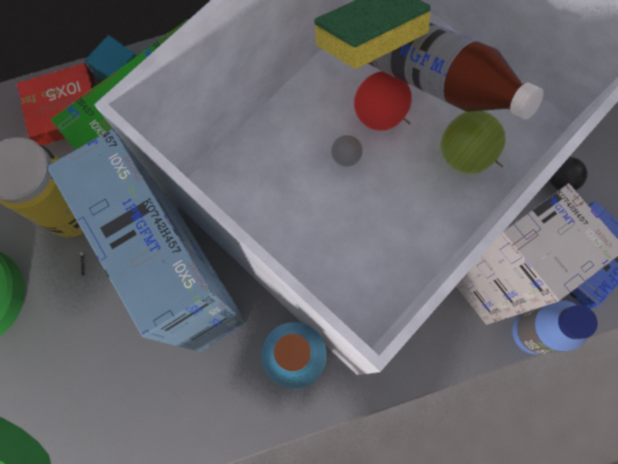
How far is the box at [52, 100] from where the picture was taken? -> 669 mm
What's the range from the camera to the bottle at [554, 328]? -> 533 mm
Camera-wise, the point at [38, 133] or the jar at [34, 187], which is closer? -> The jar at [34, 187]
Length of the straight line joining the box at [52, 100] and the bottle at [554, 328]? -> 595 mm
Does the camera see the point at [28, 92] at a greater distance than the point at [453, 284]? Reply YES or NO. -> YES
